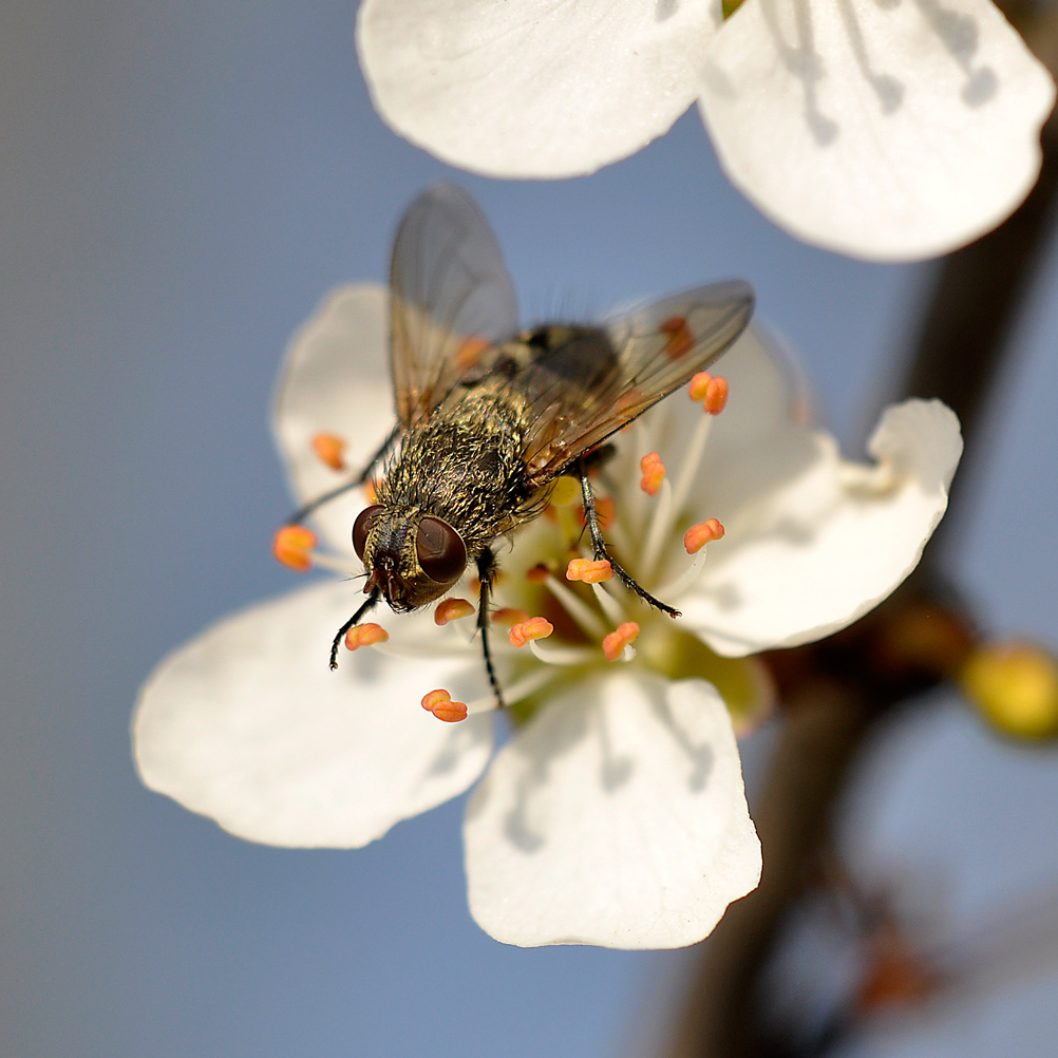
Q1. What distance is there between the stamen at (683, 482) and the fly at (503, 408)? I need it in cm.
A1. approx. 0.5 centimeters

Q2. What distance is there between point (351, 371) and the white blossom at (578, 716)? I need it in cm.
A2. approx. 1.1 centimeters

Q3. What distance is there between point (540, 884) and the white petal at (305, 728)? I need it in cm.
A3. approx. 0.8 centimeters

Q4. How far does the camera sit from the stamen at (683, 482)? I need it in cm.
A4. approx. 4.9 centimeters

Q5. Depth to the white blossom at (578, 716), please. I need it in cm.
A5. approx. 4.9 centimeters

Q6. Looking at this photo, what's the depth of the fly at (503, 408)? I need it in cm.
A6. approx. 5.0 centimeters

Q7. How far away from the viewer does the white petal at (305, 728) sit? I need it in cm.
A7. approx. 5.1 centimeters

